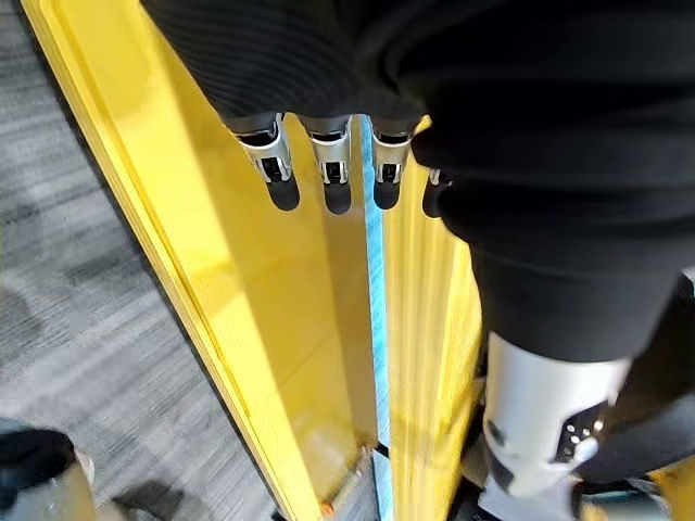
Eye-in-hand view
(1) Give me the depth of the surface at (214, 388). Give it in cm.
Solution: Approximately 80.4 centimeters
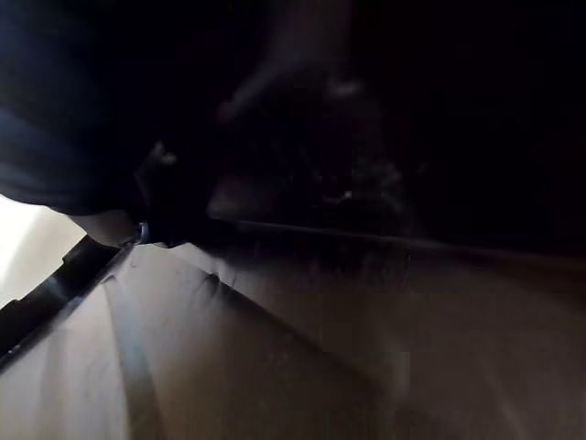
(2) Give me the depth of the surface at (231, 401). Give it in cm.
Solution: Approximately 7.0 centimeters
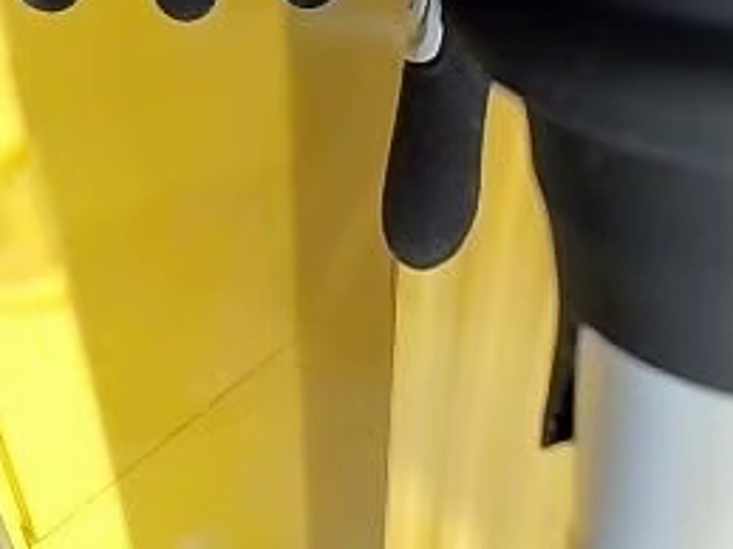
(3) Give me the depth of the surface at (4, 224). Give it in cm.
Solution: Approximately 49.0 centimeters
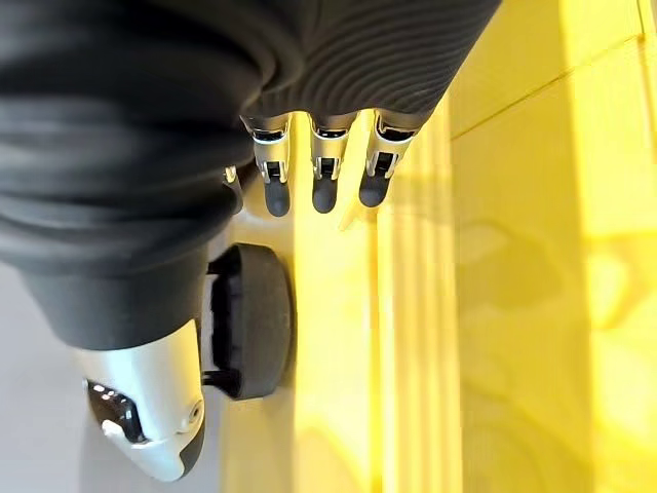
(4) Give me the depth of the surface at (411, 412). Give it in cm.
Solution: Approximately 20.1 centimeters
